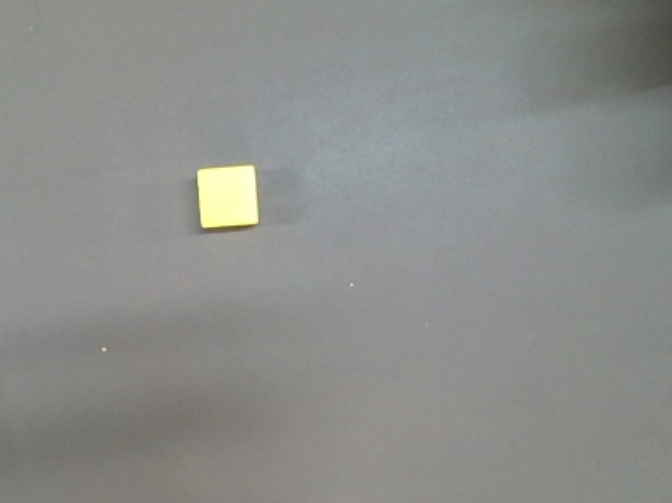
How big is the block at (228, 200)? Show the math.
Actual span ≈ 5.3 cm
Edge pixels: (226, 167), (230, 229)
Apparent span = √((230 − 226)² + (229 − 167)²) = 62 px
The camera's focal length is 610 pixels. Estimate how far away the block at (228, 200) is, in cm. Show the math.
Distance = focal length × actual span ÷ apparent span = 610 × 5.3 ÷ 62 = 52.1 cm
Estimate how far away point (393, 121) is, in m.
0.546
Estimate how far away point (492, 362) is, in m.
0.579
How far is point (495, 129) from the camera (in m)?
0.544
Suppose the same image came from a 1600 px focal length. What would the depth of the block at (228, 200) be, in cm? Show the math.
Distance = focal length × actual span ÷ apparent span = 1600 × 5.3 ÷ 62 = 136.8 cm
